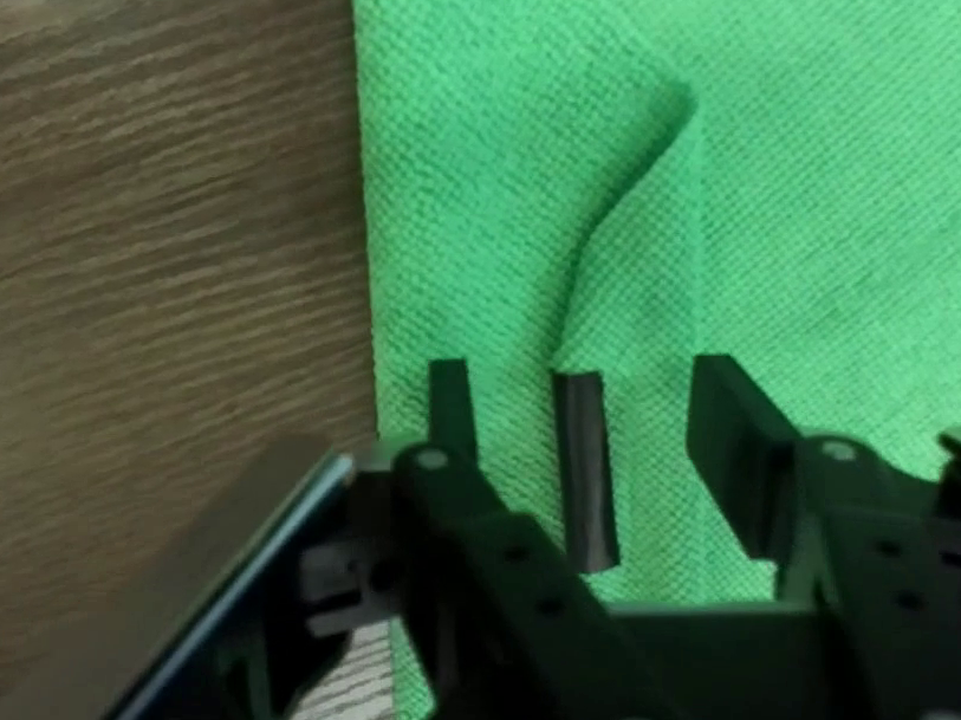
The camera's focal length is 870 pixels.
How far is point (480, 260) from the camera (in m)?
0.173
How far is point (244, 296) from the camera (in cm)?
18.3
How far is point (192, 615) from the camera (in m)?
0.091
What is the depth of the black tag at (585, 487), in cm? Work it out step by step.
Physical size ≈ 4.3 cm
Endpoints: (575, 373), (594, 572)
Apparent size = sqrt((594 - 575)^2 + (572 - 373)^2) = 200 px
Distance = focal length * physical size / apparent size = 870 * 4.3 / 200 = 18.7 cm
